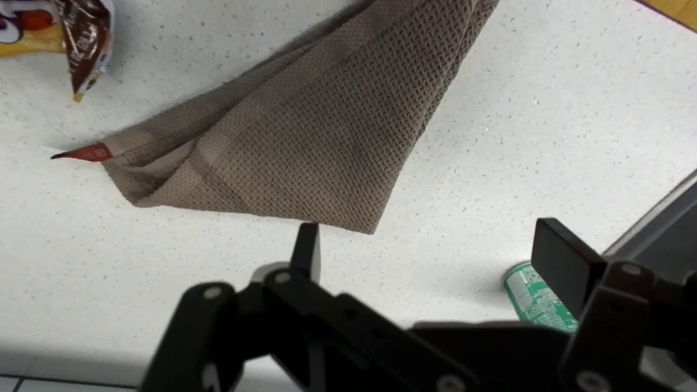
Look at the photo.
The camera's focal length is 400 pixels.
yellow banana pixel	no yellow banana in view
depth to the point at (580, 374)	2.8 inches
